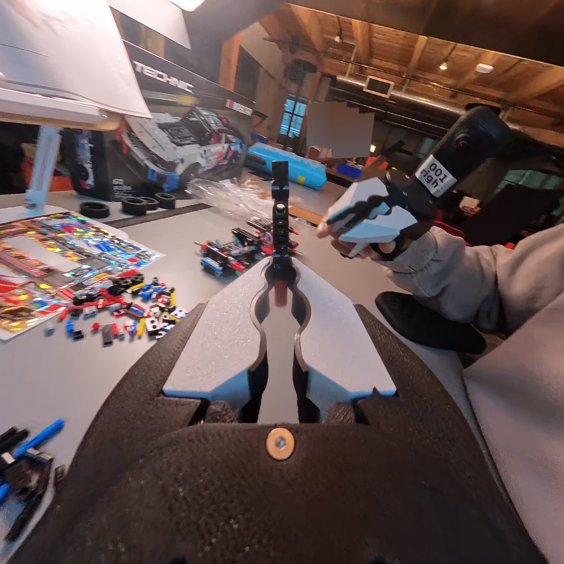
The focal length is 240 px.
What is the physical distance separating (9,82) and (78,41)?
13.0 cm

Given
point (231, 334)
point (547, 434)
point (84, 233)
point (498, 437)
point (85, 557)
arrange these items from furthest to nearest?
point (84, 233) > point (498, 437) > point (547, 434) > point (231, 334) > point (85, 557)

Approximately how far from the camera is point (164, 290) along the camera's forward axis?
292mm

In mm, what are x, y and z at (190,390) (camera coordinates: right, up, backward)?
(-25, -29, -64)

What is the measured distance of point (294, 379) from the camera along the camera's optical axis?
0.24 metres

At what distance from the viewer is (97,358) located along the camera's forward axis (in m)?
0.20

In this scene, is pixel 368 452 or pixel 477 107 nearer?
pixel 368 452

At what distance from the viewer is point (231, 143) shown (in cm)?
64.6

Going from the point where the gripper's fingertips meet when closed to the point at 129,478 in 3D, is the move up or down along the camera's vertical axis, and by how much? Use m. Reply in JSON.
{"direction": "down", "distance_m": 0.052}

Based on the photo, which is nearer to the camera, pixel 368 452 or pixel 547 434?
pixel 368 452

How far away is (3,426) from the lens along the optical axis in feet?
0.50

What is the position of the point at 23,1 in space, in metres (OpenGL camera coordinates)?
(-0.249, 0.270, -0.228)

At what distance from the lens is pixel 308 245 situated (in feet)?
1.95

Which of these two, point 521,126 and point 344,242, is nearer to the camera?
point 344,242

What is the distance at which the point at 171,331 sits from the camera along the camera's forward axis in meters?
0.08

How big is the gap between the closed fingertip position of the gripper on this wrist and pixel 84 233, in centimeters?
34.7

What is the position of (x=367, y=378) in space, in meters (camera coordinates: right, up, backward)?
(0.025, -0.028, -0.068)

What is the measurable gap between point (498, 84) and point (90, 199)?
700.2cm

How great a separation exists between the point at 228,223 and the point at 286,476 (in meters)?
0.56

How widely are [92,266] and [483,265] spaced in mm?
551

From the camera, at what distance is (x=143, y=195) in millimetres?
524

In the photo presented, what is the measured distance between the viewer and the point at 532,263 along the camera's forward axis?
32.2 centimetres

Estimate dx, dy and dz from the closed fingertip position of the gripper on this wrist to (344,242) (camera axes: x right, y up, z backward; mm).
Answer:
(78, 35, -146)

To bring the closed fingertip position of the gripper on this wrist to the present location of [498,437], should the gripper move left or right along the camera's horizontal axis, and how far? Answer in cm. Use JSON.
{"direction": "right", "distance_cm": 21.7}

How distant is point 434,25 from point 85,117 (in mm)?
4344

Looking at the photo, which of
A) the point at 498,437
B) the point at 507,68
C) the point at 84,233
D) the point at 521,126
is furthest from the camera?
the point at 521,126

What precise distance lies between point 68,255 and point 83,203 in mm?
169
